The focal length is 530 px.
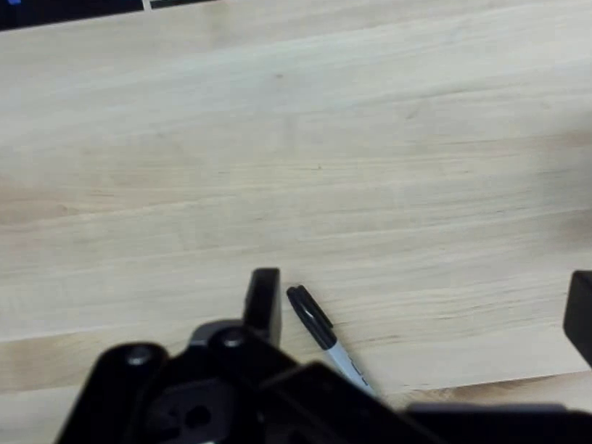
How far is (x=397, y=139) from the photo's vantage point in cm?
31.7

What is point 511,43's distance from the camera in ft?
0.968

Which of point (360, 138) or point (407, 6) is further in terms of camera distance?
point (360, 138)

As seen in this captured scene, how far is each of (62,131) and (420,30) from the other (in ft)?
0.704

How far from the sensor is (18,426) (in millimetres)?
405

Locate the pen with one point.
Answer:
(327, 337)

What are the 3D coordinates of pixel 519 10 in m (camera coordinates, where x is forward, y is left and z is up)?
(0.289, -0.123, 0.116)

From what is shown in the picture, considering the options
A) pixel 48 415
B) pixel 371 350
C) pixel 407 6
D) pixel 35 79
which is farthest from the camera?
pixel 48 415

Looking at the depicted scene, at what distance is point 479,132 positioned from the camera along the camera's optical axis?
1.027 feet

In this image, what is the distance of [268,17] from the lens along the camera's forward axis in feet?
0.967

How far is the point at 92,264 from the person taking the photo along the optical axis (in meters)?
0.354

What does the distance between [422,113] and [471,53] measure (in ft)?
0.138

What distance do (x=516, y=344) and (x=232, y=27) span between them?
27.9 cm

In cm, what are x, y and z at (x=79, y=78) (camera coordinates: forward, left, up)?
(31.0, 12.2, 8.1)

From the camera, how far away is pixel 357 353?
1.218ft

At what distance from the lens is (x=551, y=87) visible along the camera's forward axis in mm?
302

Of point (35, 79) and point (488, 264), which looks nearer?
point (35, 79)

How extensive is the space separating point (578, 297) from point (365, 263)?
0.661 feet
